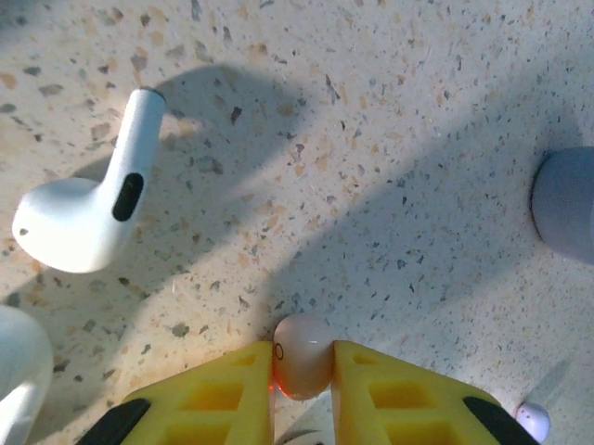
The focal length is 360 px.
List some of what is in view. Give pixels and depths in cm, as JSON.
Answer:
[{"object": "white case", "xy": [17, 371], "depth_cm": 5.7}, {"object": "grey-blue case", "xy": [568, 203], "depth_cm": 14.4}, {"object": "white stemmed earbud", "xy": [88, 209], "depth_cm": 5.5}]

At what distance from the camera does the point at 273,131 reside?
8.2cm

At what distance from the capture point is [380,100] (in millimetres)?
98

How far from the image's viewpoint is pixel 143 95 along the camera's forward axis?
2.43 inches

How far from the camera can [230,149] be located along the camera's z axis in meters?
0.08

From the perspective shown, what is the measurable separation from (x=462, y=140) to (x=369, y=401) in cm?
9.4

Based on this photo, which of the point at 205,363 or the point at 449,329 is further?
the point at 449,329

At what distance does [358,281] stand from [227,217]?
0.156 ft

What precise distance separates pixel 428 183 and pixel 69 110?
0.10 m

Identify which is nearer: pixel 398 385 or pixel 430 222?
pixel 398 385

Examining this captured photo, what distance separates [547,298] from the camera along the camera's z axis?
0.19 meters

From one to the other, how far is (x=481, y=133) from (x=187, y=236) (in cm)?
10.7

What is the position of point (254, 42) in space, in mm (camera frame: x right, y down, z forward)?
(-9, -38, 75)

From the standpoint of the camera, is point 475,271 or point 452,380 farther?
point 475,271

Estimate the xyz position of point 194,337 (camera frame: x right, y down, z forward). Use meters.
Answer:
(-0.024, 0.025, 0.082)

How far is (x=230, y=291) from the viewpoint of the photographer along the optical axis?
0.279 ft

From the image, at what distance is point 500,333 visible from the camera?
171 mm

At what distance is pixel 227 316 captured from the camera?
8.6 cm
